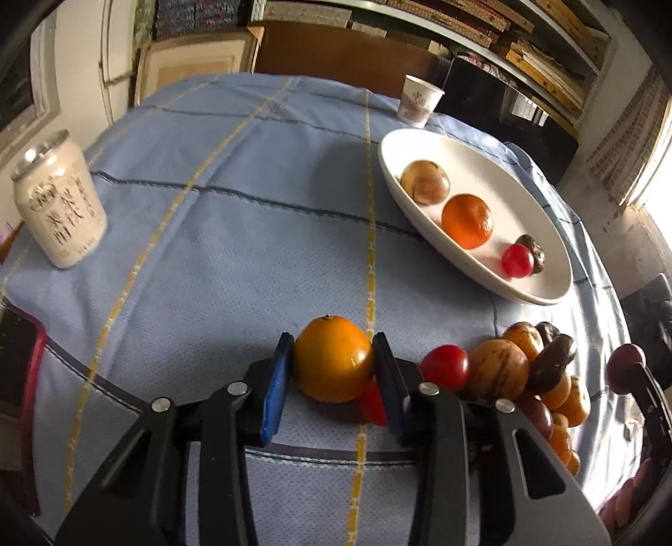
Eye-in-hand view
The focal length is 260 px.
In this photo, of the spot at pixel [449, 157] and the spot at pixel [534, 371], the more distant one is the spot at pixel [449, 157].
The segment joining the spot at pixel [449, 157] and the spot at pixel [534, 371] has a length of 28 cm.
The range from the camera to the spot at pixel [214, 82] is 36 cm.
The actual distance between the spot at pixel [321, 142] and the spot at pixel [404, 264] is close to 18 cm.
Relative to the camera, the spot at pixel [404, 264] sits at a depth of 19 cm.
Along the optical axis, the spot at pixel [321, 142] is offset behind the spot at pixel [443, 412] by 20 cm.
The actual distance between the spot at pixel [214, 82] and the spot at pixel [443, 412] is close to 58 cm.
